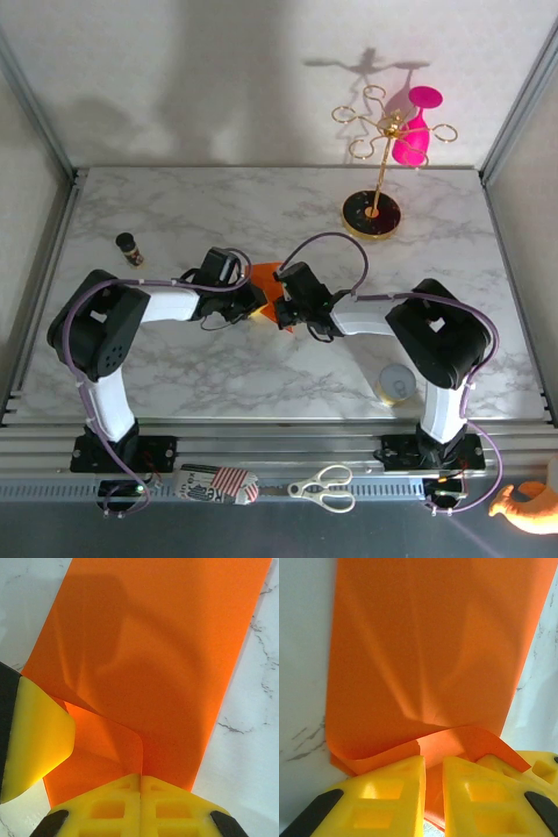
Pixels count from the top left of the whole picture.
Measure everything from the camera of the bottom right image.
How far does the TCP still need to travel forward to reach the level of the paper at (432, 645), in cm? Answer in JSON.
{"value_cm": 0.5}
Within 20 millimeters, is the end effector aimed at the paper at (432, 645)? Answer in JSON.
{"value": false}
